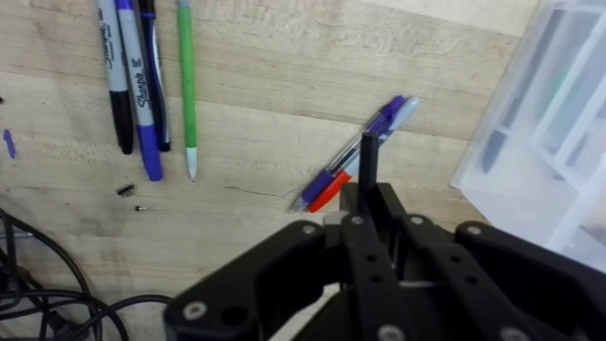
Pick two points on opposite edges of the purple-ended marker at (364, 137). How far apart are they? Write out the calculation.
Real span ≈ 13.9 cm
Endpoints: (294, 211), (403, 97)
Apparent span = √((403 - 294)² + (211 - 97)²) = 158 px
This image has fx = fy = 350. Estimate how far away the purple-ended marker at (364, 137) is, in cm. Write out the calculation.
Depth = focal length · real span / apparent span = 350 · 13.9 / 158 = 30.8 cm
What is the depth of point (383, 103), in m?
0.293
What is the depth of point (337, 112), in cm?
29.1
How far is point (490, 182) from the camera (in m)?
0.306
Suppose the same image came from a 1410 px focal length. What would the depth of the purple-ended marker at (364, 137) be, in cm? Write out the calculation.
Depth = focal length · real span / apparent span = 1410 · 13.9 / 158 = 124.0 cm
